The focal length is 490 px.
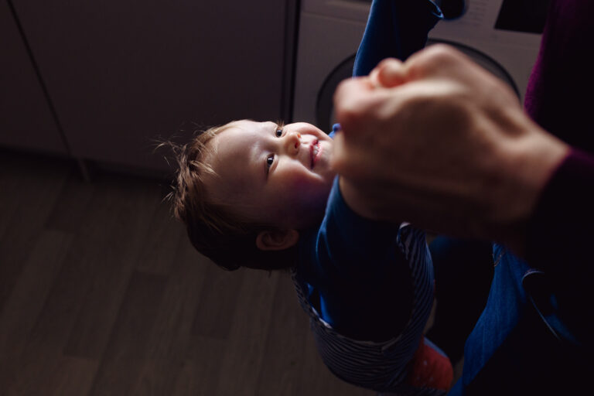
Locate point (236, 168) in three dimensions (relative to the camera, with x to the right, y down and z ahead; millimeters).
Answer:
(-86, -42, 694)

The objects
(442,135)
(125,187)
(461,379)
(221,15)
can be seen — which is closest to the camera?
(442,135)

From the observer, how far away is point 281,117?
1.36m

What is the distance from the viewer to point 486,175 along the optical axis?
255 mm

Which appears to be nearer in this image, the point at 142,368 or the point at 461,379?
the point at 461,379

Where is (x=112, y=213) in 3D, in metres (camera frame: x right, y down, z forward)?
(-0.58, 0.05, 1.55)

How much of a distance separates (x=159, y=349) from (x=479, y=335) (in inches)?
36.9

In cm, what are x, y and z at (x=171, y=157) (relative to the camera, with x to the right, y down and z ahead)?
(-38, -12, 147)

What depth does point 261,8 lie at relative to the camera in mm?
1097

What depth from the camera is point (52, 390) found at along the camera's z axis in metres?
1.24

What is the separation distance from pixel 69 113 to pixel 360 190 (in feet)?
4.26

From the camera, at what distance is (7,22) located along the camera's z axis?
1193mm

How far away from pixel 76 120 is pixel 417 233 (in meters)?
1.12

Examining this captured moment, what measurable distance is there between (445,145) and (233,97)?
1.08 m

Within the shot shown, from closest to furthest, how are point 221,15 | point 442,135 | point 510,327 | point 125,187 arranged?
point 442,135, point 510,327, point 221,15, point 125,187

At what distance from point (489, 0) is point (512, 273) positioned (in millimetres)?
713

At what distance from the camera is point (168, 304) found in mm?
1378

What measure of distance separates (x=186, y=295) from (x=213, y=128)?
72cm

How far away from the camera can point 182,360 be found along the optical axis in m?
1.29

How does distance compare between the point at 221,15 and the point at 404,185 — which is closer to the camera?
the point at 404,185

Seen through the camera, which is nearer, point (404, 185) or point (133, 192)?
point (404, 185)

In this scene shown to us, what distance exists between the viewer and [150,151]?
146 centimetres

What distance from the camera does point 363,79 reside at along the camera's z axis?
1.05 feet
